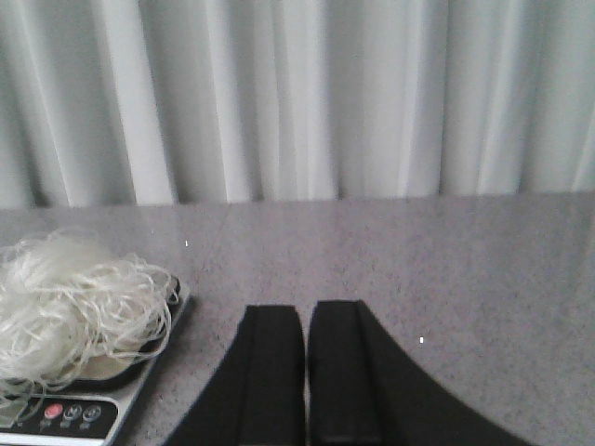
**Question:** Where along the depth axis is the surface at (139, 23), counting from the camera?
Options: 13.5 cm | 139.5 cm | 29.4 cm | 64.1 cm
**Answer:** 64.1 cm

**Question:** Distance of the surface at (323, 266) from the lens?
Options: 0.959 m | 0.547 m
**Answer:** 0.547 m

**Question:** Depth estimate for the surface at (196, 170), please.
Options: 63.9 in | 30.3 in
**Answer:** 30.3 in

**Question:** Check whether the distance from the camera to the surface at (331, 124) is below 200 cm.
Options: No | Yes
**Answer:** Yes

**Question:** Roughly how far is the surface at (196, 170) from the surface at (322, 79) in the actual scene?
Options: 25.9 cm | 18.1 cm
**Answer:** 25.9 cm

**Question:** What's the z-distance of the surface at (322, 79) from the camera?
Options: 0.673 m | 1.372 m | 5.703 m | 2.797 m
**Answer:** 0.673 m

